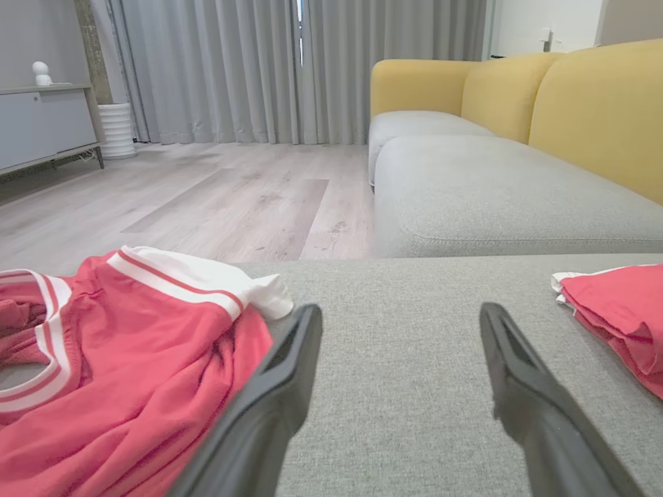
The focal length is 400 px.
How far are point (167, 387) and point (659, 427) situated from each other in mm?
270

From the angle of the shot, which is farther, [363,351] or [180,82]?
[180,82]

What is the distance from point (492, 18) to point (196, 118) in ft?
8.470

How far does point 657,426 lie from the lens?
0.190m

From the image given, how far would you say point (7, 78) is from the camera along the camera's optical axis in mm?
2584

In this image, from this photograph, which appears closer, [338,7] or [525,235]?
[525,235]

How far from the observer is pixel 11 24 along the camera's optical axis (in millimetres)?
2612

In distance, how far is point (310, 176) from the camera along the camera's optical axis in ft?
8.303

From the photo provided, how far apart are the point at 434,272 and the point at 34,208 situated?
87.32 inches

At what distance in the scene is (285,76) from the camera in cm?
358.0

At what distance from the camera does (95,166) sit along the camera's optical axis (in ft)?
9.551

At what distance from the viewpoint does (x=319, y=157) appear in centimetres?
314.6

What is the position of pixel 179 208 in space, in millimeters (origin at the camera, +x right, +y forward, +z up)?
(-687, 1993, 176)

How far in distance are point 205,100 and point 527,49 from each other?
261.9 centimetres

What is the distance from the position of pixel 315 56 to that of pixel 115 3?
157.9 centimetres

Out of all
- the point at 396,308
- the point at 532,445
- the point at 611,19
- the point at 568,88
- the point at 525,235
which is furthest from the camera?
the point at 611,19

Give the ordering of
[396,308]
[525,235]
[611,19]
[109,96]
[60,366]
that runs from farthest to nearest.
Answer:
[109,96] > [611,19] > [525,235] > [396,308] > [60,366]

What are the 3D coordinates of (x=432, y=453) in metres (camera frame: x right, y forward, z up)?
(0.052, 0.195, -0.107)

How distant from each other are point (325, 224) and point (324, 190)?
543 mm

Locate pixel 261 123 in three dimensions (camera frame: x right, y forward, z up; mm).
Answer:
(-593, 3739, 1082)

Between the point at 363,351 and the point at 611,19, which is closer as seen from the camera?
the point at 363,351

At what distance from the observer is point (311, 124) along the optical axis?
145.66 inches

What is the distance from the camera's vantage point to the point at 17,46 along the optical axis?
8.724ft
